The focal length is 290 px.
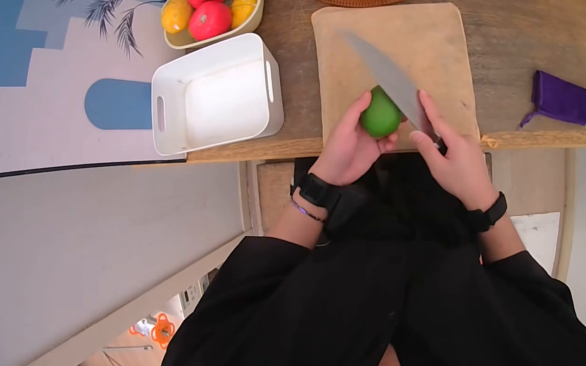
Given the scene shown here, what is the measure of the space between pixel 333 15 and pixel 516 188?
46.79 inches

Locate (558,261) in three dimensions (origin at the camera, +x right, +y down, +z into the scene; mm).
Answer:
(1417, 471, 1006)

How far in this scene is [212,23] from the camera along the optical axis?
430mm

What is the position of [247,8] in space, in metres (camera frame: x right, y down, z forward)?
(-0.100, -0.318, 0.455)

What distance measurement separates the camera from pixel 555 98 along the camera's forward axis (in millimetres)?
337

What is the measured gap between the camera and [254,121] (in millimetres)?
552

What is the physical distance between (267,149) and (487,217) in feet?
1.265

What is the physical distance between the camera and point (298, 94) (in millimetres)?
499

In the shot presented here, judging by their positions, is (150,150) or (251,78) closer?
(150,150)

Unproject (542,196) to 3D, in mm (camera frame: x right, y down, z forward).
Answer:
(1207, 87, 997)

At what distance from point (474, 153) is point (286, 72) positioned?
356mm

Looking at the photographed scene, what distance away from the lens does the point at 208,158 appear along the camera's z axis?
1.878 feet

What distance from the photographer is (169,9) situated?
0.431 m

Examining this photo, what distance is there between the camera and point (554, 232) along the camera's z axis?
100.6 centimetres

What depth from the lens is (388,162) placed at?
0.650 m

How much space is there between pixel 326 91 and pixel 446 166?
240 mm

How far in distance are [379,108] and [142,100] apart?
1.396 ft

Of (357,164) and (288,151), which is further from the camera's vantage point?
(288,151)

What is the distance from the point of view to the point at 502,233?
293 millimetres

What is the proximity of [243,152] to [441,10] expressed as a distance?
1.494 feet

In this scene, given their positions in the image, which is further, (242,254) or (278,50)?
(278,50)
